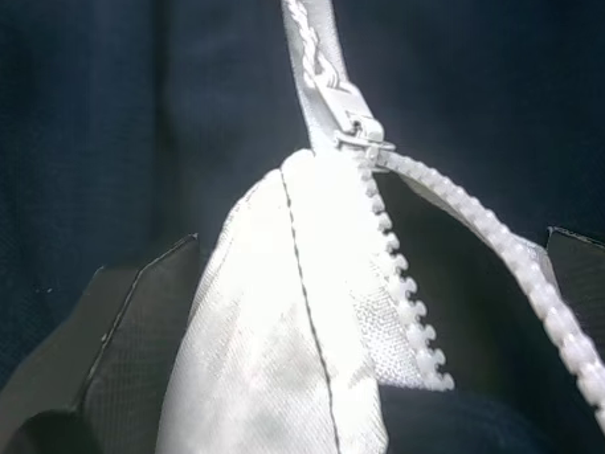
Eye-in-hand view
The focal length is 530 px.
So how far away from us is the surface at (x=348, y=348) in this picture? It's about 77 mm away.
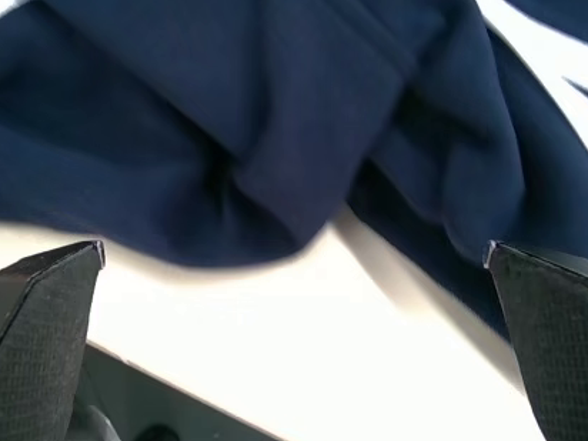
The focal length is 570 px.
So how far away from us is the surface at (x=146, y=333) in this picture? It's about 195 mm away.
